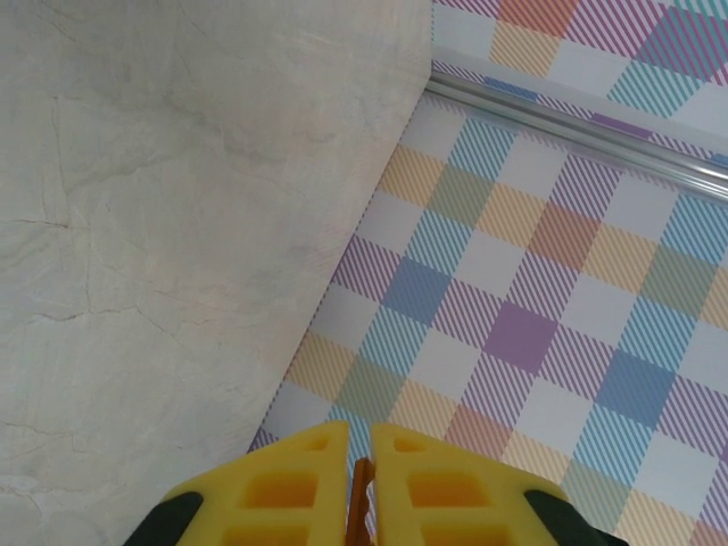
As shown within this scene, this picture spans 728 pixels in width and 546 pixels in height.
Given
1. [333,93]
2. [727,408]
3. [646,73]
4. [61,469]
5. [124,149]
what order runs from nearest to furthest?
[124,149], [61,469], [333,93], [646,73], [727,408]

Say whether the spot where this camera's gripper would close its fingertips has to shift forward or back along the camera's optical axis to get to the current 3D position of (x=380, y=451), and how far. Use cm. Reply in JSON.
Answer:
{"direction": "back", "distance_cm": 1.8}

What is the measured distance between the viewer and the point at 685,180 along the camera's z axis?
678 mm

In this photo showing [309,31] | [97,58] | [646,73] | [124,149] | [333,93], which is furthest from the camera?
[646,73]

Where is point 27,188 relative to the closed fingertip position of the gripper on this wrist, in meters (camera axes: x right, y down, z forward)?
(-0.136, -0.070, 0.088)

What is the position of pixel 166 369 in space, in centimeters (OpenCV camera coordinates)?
(-14.7, 7.3, 34.3)

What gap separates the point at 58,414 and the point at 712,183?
850 millimetres

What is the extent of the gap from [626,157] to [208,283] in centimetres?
66.8

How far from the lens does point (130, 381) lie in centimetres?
30.4

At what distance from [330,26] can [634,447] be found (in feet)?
2.25

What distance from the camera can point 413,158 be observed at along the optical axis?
77.0 centimetres

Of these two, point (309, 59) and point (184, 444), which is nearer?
point (309, 59)

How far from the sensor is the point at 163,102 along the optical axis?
0.23m

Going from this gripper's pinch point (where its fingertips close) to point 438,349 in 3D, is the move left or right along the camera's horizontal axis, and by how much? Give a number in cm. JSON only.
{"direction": "right", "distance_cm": 12.8}

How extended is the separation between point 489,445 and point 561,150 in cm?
48.8

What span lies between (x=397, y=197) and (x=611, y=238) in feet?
1.14

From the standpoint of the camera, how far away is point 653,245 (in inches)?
27.14

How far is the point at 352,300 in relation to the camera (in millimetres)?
743

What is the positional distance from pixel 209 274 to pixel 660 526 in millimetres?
707

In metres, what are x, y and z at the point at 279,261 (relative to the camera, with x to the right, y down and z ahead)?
(-0.080, -0.014, 0.459)

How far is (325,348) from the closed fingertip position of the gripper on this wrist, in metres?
0.65

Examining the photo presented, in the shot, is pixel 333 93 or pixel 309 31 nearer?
pixel 309 31

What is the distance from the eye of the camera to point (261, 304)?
46.2 centimetres

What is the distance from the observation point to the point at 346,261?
0.76 m

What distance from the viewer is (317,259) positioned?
22.80 inches

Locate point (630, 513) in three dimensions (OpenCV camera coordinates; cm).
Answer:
(39.2, 34.3, 63.4)

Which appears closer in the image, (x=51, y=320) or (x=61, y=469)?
(x=51, y=320)
